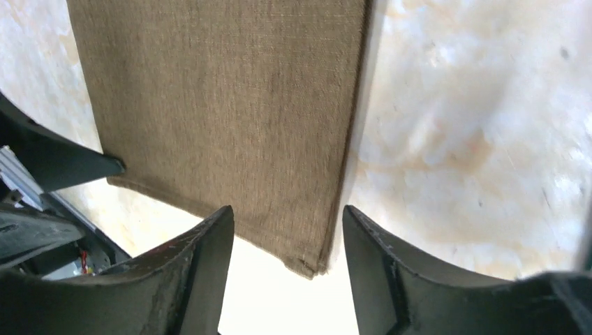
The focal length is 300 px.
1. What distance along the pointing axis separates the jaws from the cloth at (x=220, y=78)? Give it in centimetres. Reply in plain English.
Depth-wise, along the approach, the cloth lies in front of the fingers by 8.9 centimeters.
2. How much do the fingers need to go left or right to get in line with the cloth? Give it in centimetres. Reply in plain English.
The sideways correction needed to align the end effector with the cloth is 4.4 centimeters to the left.
